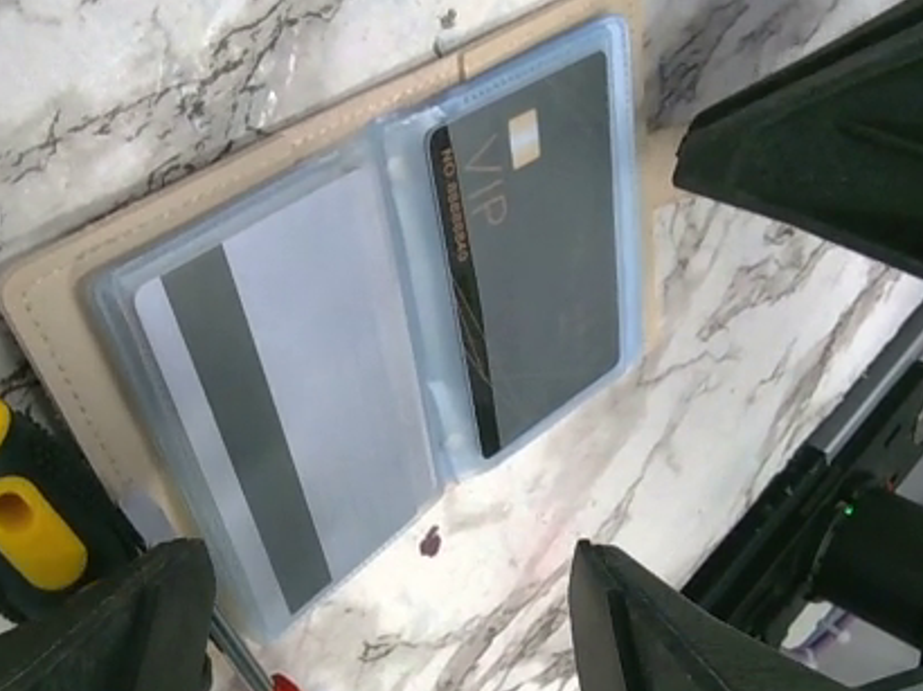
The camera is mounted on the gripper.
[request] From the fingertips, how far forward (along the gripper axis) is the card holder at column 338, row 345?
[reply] around 5cm
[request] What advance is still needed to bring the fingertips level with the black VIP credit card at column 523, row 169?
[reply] around 9cm
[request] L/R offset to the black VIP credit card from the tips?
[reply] right 3cm
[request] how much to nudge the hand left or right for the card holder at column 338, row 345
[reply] left 1cm
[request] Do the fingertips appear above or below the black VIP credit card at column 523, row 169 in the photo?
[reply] below
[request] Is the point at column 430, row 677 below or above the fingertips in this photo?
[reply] below
